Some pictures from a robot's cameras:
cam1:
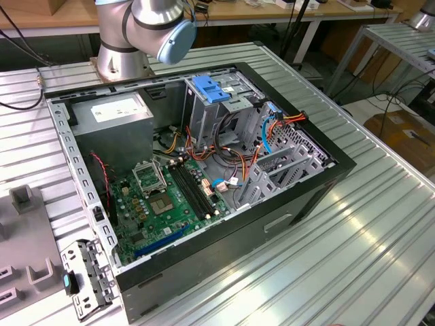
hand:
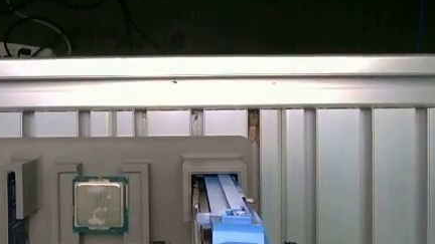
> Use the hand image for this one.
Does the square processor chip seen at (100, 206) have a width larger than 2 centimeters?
Yep.
